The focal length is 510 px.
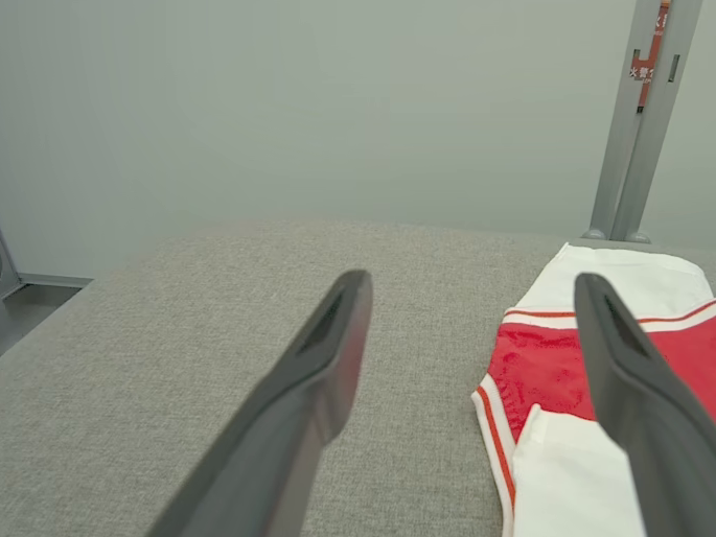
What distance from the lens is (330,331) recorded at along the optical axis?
8.9 cm

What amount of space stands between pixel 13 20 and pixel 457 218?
2.172 feet

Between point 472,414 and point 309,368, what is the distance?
0.654 ft

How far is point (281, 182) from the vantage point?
0.795 m

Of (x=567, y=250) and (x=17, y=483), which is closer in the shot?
(x=17, y=483)

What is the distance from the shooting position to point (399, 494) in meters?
0.226

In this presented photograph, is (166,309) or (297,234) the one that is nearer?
(166,309)

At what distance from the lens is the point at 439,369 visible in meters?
0.289

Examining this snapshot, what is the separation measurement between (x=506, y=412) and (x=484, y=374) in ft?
0.121

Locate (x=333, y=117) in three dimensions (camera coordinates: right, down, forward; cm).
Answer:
(-3.1, -21.2, 72.5)

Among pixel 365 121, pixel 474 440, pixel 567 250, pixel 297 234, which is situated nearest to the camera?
pixel 474 440

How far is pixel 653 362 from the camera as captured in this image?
7.4 cm

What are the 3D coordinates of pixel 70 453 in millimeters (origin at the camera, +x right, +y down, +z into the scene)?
(-136, 89, 269)

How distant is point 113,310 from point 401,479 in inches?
9.62

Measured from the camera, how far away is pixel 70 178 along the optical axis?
2.837 feet

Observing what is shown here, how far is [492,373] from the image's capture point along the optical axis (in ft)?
0.846

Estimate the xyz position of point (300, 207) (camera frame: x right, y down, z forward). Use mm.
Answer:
(-84, -94, 806)

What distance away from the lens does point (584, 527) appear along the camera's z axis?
19.3 centimetres

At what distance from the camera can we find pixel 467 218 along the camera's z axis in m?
0.760

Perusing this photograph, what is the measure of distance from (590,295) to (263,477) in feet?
0.206

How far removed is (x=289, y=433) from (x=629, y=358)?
53mm

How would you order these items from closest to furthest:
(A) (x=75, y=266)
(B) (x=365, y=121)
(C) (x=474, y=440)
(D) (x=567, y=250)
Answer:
(C) (x=474, y=440) → (D) (x=567, y=250) → (B) (x=365, y=121) → (A) (x=75, y=266)

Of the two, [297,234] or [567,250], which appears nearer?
[567,250]
